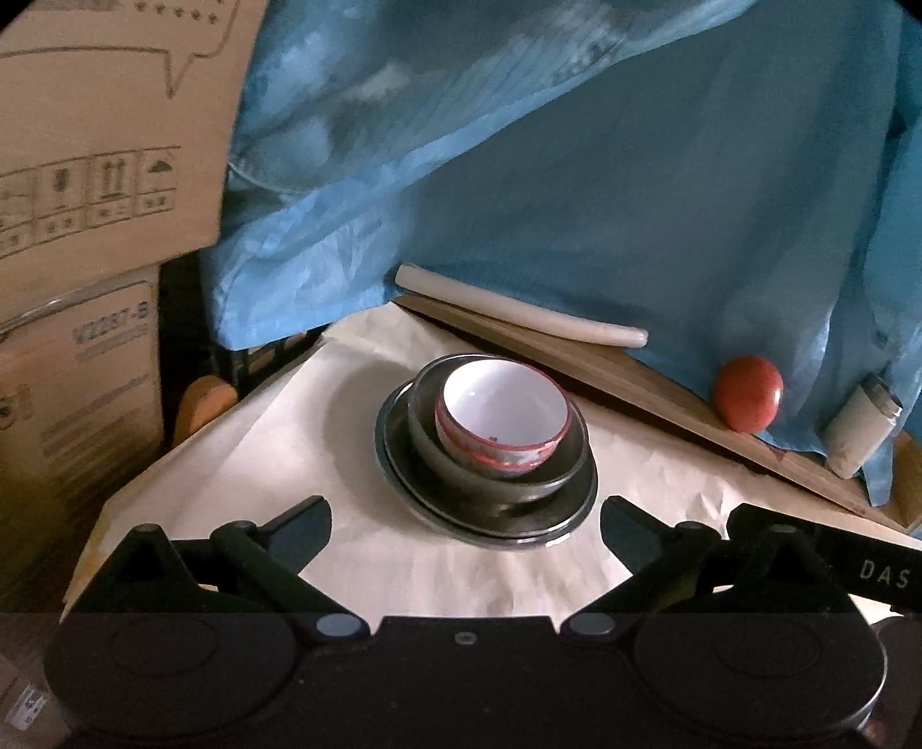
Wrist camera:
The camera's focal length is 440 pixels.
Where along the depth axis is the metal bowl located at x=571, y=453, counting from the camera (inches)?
About 11.2 inches
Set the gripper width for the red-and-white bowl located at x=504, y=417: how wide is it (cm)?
About 8.1 centimeters
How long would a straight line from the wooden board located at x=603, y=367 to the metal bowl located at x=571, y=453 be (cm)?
About 10.2 centimeters
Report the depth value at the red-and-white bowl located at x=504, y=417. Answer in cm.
About 28.5 centimeters
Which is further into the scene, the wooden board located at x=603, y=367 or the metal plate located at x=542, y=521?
The wooden board
